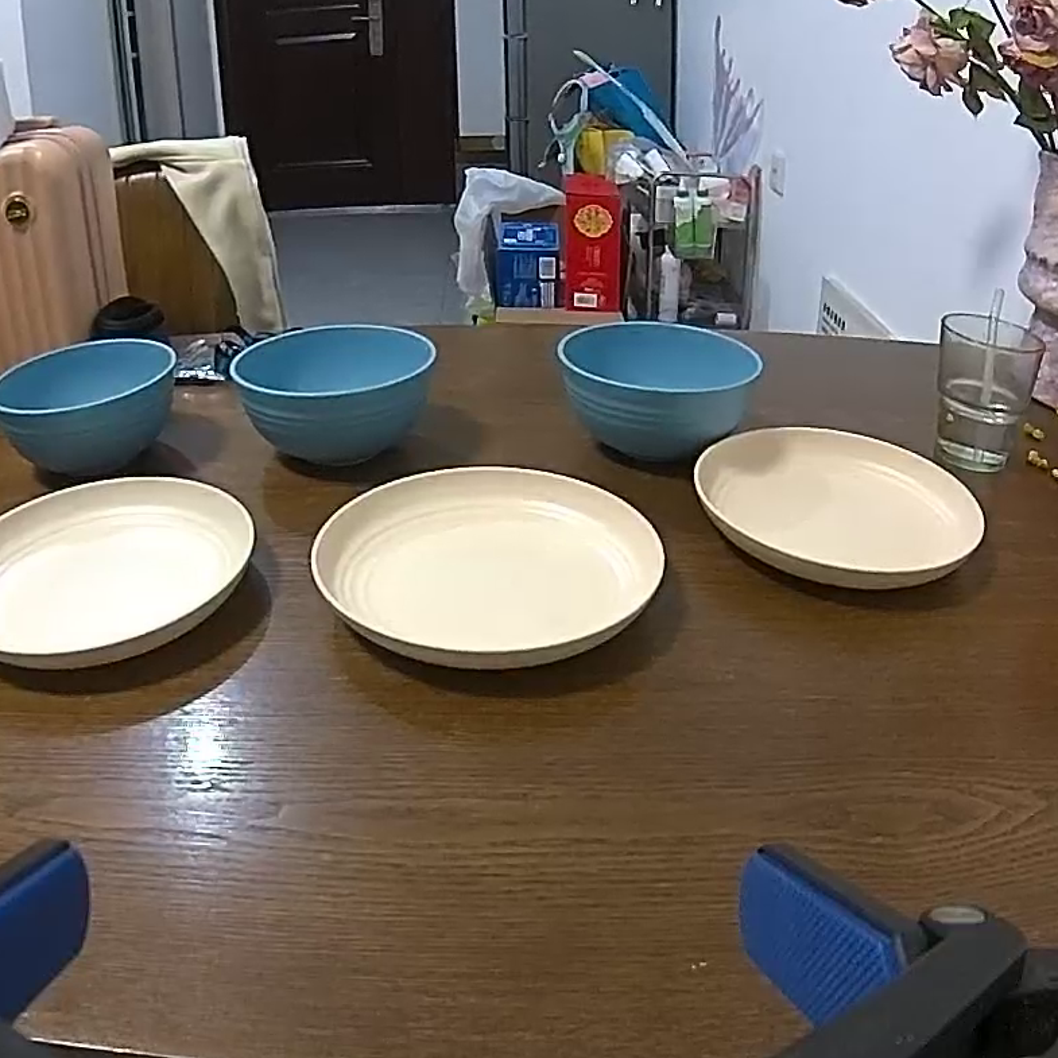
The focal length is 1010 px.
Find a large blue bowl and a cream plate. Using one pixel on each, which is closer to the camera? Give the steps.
Large blue bowl: at (329, 413), depth ~ 66.4 cm
Cream plate: at (479, 570), depth ~ 59.2 cm
Comparison: 59.2 < 66.4
Answer: cream plate
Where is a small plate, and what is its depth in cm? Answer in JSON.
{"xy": [837, 510], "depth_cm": 64.0}
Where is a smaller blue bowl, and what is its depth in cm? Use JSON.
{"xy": [81, 413], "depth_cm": 66.6}
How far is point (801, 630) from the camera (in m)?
0.538
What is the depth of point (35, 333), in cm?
86.6
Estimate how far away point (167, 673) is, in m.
0.530
